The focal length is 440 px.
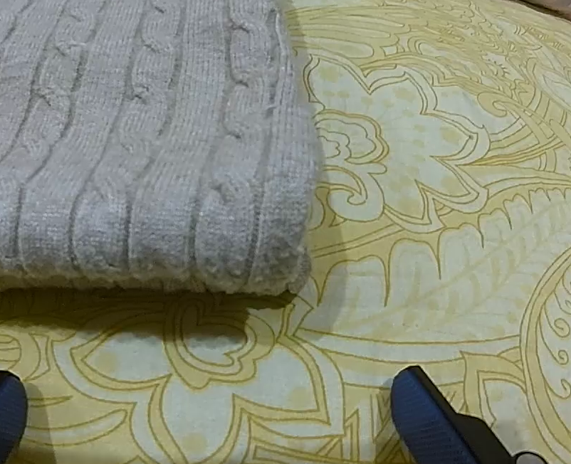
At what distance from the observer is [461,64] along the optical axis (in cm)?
21.3

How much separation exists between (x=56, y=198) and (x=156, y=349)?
0.05 meters

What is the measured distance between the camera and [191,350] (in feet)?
0.36

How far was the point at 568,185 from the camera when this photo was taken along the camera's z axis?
176 mm

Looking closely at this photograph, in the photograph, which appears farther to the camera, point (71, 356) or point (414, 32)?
point (414, 32)

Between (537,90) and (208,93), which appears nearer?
(208,93)

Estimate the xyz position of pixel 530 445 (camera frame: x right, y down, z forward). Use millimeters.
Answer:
(78, 62, 108)

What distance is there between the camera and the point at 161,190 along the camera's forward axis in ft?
0.30

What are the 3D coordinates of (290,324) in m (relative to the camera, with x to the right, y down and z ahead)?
(0.002, 0.025, 0.119)

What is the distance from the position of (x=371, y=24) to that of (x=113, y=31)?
0.15 metres

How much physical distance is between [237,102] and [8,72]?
0.228ft

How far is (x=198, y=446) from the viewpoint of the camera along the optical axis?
0.10 metres

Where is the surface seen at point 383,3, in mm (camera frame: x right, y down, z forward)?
(64, -139, 239)

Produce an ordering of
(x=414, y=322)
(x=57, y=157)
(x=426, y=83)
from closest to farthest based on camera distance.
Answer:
(x=57, y=157), (x=414, y=322), (x=426, y=83)

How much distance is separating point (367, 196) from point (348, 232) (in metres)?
0.02

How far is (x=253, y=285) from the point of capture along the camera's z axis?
0.10 meters

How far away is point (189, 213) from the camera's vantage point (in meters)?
0.09

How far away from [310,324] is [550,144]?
0.16 meters

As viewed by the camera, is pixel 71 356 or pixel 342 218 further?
pixel 342 218

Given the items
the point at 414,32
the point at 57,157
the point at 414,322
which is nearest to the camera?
the point at 57,157

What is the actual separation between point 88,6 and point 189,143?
0.227ft

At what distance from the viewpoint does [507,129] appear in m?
0.19

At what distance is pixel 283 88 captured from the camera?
107 millimetres
